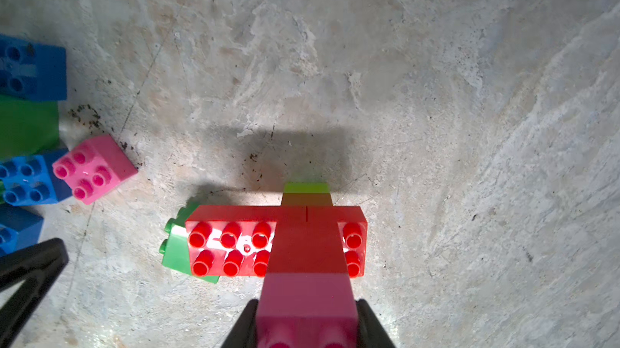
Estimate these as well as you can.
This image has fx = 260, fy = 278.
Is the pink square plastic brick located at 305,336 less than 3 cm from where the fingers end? yes
